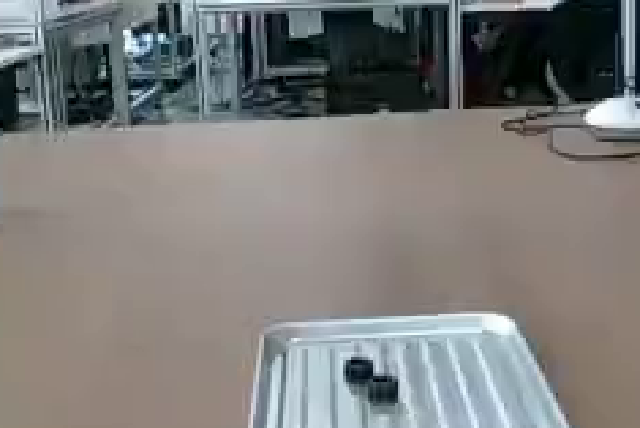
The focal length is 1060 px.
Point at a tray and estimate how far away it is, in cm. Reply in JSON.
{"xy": [477, 423], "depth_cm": 67.2}
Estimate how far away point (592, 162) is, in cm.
141.7
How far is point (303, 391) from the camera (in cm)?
73.5
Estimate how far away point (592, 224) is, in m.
1.125
